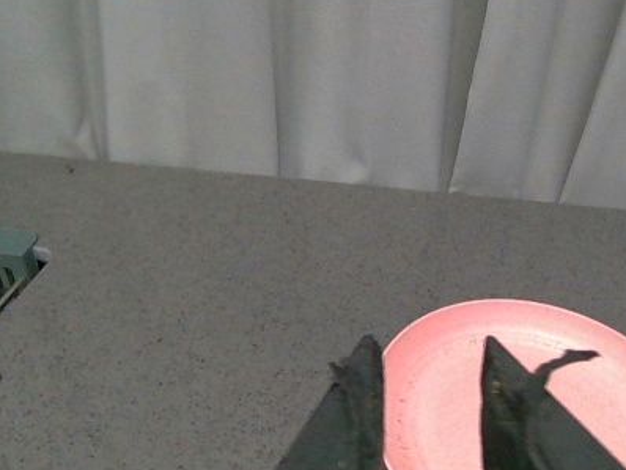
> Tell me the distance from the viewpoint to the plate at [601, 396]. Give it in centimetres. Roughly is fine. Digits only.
45
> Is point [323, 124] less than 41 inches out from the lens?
yes
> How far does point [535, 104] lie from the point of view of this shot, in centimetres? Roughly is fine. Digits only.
65
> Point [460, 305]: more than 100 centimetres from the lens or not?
no
